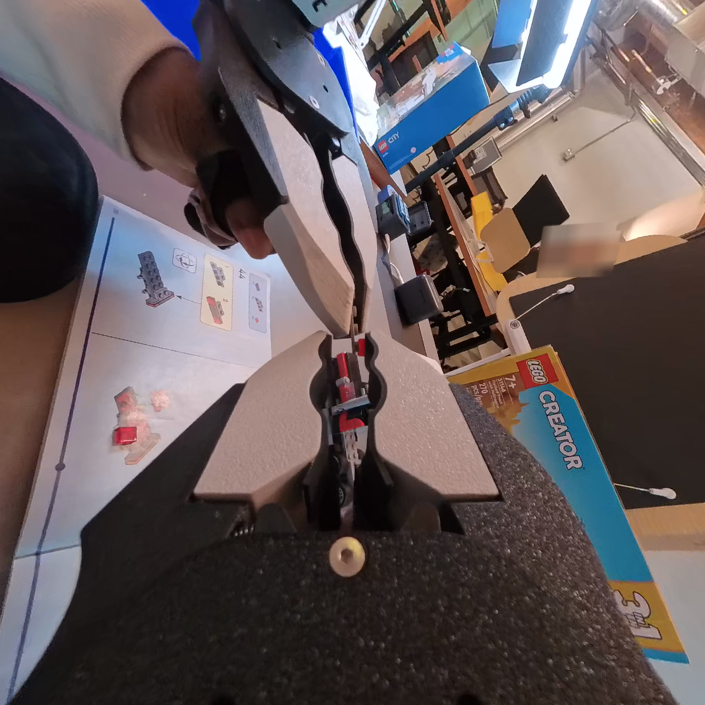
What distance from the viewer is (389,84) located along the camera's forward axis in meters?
3.634

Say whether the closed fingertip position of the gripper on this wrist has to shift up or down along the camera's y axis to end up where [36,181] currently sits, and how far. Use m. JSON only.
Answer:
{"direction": "up", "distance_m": 0.077}

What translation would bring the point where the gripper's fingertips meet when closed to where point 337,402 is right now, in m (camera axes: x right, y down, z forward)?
(-0.012, 0.055, 0.131)

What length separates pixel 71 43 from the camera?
11.5 cm

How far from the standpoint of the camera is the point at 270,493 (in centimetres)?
6.4

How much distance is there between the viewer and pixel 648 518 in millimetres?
320

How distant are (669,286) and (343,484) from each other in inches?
18.04

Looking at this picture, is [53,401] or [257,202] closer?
[257,202]

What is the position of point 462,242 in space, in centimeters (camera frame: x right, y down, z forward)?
(65.7, -65.9, 177.2)

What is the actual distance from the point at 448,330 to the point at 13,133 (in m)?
2.957

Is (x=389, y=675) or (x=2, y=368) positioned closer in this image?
(x=389, y=675)

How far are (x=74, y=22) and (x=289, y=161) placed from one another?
9.7cm

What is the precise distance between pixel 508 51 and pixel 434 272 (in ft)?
7.233

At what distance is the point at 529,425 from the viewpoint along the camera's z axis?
30.7cm

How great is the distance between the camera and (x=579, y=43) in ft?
1.780

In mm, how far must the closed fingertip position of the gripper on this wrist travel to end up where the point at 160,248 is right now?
159

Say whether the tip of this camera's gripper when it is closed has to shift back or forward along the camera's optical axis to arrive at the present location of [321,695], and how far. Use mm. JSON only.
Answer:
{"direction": "back", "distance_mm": 108}

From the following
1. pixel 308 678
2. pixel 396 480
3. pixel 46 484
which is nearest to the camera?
pixel 308 678

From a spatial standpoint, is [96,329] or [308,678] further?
[96,329]

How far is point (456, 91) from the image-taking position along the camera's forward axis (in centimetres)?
55.9

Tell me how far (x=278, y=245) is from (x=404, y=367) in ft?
0.221

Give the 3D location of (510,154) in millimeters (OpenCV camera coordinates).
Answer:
(2641, -3302, 4930)

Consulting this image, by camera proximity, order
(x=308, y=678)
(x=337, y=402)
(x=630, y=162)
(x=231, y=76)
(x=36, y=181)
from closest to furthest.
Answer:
(x=308, y=678) → (x=231, y=76) → (x=36, y=181) → (x=337, y=402) → (x=630, y=162)

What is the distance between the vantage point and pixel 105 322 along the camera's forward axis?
16.5 centimetres

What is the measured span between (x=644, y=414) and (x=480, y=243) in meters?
1.826

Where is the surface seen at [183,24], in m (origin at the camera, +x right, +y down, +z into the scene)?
(-0.128, -0.249, 0.224)

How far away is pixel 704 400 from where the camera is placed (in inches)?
12.84
